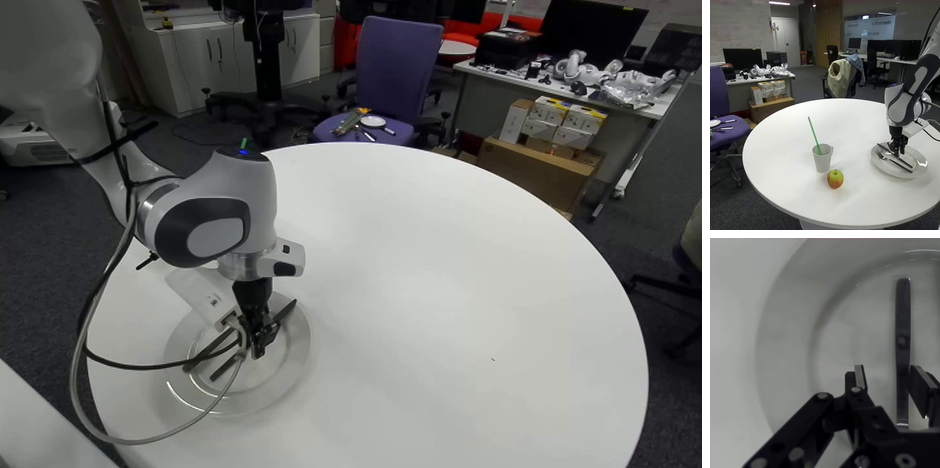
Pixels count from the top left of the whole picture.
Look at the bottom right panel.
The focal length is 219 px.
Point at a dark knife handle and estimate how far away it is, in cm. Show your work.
Location: (903, 318)
Edges: (902, 278), (902, 424)
Size in pixels = 424 - 278 = 146 px
Real size ~ 11.9 cm
Depth = focal length * real size / size in pixels = 219 * 11.9 / 146 = 17.8 cm
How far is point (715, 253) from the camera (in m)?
0.19
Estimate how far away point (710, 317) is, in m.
0.20
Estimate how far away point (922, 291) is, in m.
0.17
